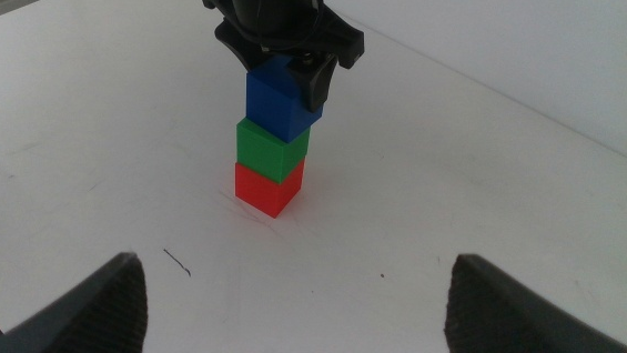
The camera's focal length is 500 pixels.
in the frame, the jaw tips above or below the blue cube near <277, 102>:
Below.
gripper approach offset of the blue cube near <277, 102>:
11.7 inches.
